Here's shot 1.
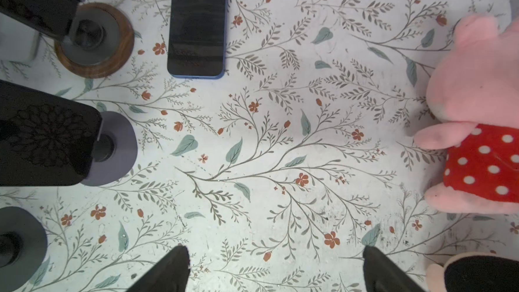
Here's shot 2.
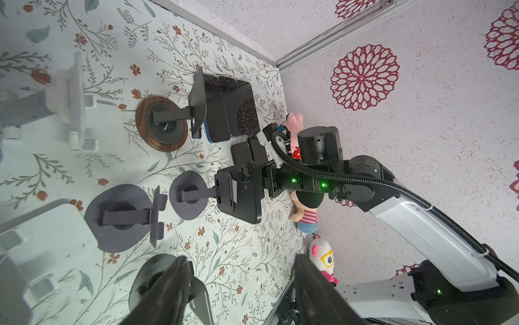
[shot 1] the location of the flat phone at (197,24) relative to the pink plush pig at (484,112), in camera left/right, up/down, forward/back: 31 cm left, 11 cm up and 6 cm forward
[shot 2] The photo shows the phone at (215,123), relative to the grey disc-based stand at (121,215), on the right.
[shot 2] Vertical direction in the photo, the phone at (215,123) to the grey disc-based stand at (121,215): down.
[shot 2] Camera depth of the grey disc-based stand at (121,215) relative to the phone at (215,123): closer.
